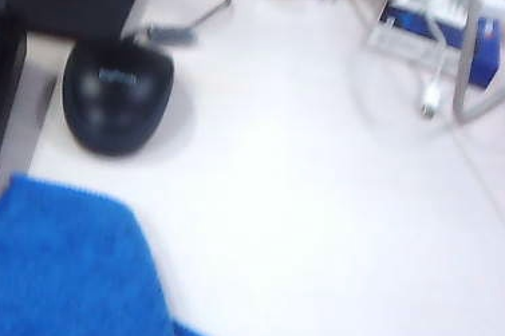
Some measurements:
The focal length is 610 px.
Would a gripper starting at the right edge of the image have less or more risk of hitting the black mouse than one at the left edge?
less
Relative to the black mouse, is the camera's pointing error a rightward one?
yes
